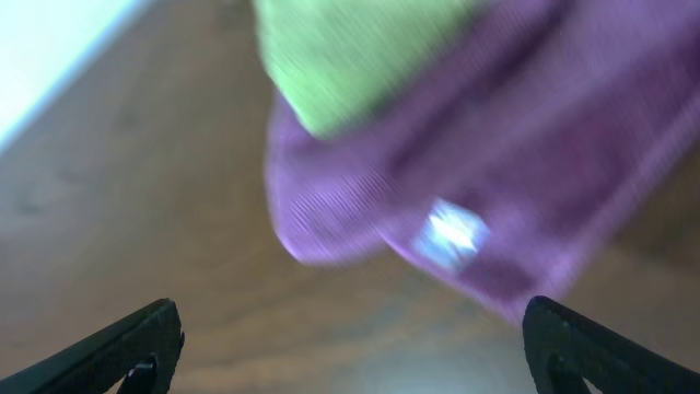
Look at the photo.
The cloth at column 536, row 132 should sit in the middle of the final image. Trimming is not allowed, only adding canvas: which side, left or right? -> Right.
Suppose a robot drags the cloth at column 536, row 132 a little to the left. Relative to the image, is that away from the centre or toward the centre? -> Toward the centre.
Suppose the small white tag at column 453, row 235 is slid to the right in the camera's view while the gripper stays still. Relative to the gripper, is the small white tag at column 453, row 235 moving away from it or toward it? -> Away from it.
